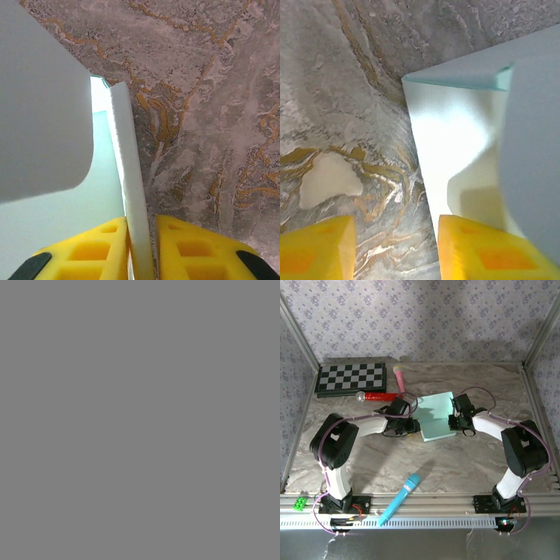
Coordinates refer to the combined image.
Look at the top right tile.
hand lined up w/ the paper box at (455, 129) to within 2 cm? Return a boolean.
false

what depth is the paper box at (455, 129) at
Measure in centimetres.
7.9 cm

